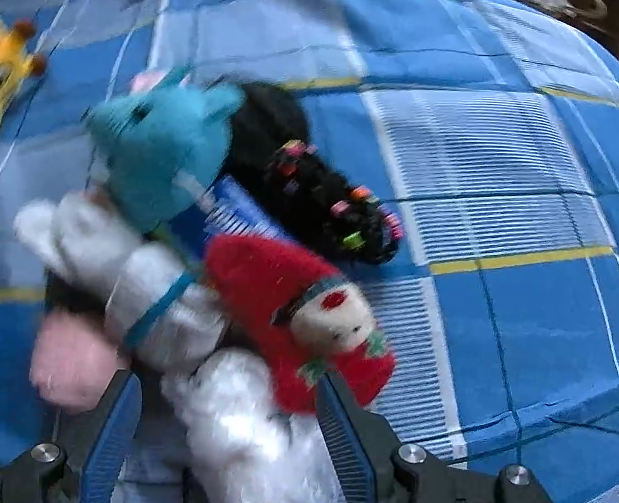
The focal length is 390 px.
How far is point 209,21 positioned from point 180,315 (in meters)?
0.308

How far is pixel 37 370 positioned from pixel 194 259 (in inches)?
3.89

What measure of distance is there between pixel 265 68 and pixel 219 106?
141 mm

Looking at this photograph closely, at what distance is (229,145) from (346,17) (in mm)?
201

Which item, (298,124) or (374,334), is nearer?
(374,334)

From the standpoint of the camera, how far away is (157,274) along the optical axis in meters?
0.152

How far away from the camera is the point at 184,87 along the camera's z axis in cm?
17.6

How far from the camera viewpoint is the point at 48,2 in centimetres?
38.7

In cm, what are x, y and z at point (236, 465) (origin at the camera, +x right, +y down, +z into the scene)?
(-2.6, 8.5, 13.5)

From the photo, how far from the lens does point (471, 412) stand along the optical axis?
176mm

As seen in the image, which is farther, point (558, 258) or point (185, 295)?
point (558, 258)

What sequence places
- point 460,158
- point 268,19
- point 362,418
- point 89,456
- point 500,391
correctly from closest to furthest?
point 89,456 → point 362,418 → point 500,391 → point 460,158 → point 268,19

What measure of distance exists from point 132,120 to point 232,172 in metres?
0.071

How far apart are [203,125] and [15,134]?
241 mm

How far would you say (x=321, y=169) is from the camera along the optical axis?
0.203 m

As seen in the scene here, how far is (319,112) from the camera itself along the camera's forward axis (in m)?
0.265

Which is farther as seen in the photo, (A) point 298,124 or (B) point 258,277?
(A) point 298,124

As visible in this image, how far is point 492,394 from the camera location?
18.0 cm

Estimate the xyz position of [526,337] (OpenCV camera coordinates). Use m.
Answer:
(0.129, 0.046, 0.195)

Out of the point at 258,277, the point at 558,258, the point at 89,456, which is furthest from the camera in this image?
the point at 558,258

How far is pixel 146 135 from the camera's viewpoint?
0.526 feet

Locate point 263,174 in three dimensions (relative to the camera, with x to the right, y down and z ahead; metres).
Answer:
(-0.025, -0.043, 0.211)

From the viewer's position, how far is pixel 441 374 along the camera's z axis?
0.186m
